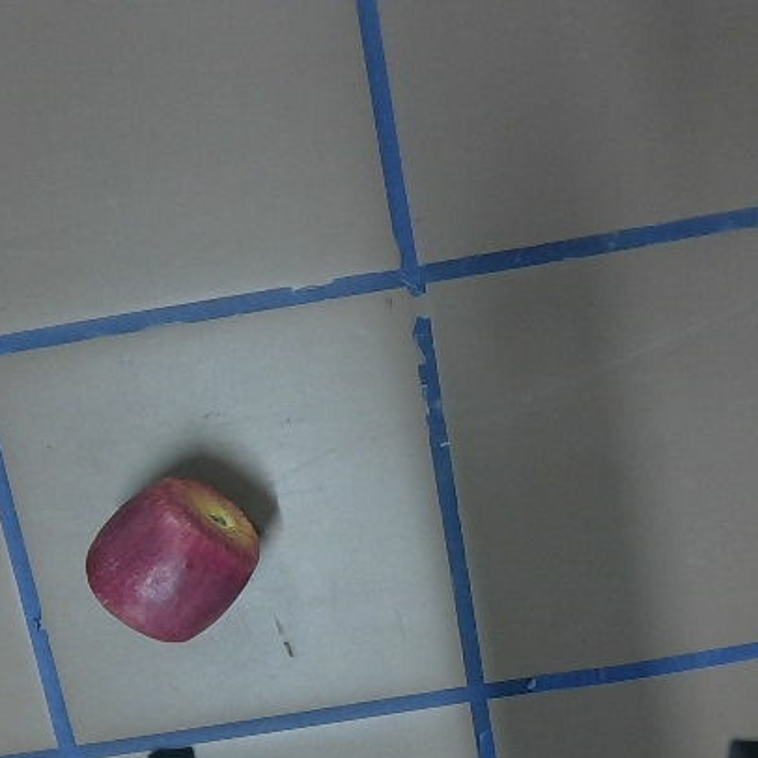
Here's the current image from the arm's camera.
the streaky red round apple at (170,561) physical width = 7.4 cm
